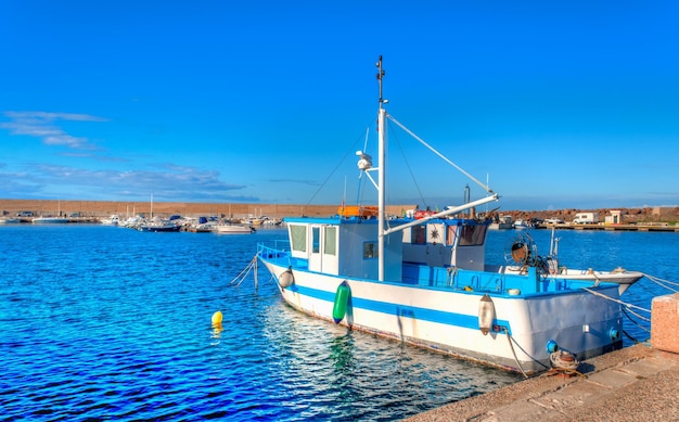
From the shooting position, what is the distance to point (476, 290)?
16.8m

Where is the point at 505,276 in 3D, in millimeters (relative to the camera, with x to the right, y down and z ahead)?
(5740, 2244, 16141)

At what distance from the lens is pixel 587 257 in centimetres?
5431

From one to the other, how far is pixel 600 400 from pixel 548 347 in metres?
3.88

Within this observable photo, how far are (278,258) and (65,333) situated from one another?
32.5ft

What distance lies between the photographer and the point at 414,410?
1088 cm

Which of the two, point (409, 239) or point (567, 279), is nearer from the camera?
point (567, 279)

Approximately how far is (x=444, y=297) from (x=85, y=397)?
9989mm

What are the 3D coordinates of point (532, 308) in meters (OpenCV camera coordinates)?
(5.07, 2.57, 12.34)

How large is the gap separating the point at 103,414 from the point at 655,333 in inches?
523

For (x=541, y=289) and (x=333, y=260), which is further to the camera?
(x=333, y=260)

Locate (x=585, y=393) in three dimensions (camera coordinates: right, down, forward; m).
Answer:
(4.75, 3.52, 9.05)

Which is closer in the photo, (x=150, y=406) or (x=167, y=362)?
(x=150, y=406)

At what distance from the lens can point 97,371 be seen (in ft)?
44.4

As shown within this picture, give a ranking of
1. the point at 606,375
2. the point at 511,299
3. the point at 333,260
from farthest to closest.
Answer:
the point at 333,260 → the point at 511,299 → the point at 606,375

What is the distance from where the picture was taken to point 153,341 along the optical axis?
1683 centimetres

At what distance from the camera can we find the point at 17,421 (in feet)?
34.0

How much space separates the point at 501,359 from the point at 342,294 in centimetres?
594

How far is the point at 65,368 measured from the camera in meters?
13.8

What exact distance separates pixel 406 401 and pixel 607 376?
4485 mm

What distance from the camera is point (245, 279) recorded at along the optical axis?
33.1m

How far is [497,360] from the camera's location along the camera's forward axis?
1320 centimetres

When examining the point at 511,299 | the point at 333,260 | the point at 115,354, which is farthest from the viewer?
the point at 333,260
